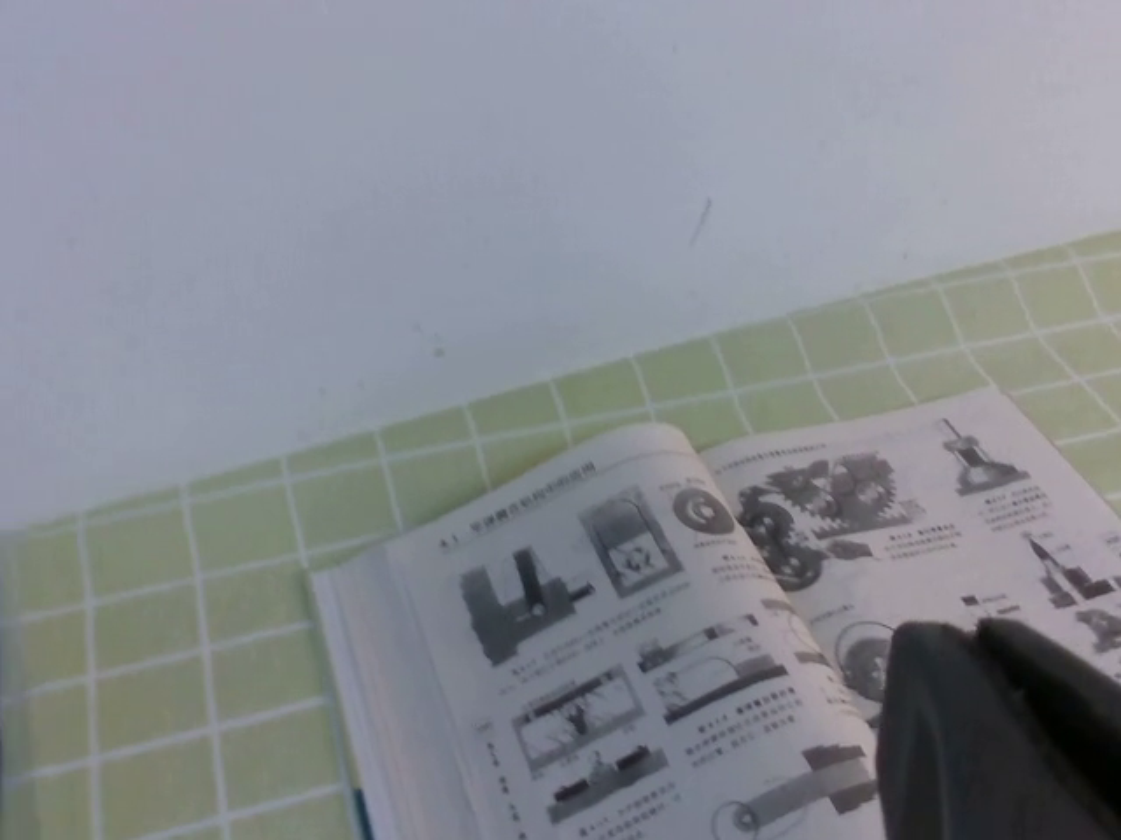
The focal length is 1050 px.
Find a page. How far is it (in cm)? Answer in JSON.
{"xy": [640, 690], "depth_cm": 44.7}
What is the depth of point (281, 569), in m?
0.548
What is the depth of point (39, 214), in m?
0.440
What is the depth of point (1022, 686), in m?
0.094
